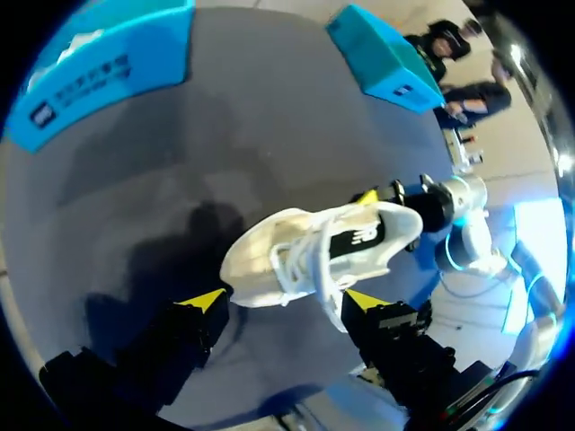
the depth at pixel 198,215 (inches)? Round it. Around 9 in
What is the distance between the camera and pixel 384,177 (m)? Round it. Around 0.37 m
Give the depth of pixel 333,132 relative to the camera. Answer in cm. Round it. Around 32 cm
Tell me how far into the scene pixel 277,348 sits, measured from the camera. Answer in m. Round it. Around 0.26 m
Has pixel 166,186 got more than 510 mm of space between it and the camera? No
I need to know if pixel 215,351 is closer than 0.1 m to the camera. No
